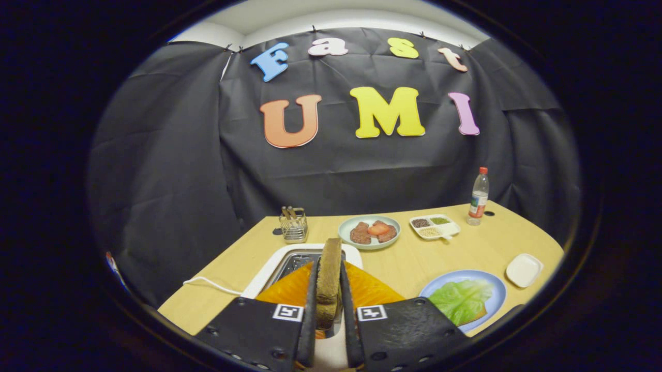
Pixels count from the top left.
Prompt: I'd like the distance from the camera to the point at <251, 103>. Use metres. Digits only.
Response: 0.695

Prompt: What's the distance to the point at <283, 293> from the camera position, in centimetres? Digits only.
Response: 8.1

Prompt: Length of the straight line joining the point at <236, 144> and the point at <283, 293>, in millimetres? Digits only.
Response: 836

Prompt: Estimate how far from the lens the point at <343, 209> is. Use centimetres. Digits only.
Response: 80.8

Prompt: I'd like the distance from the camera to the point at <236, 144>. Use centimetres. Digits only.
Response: 69.5

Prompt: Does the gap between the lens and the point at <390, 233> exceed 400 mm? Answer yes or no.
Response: yes

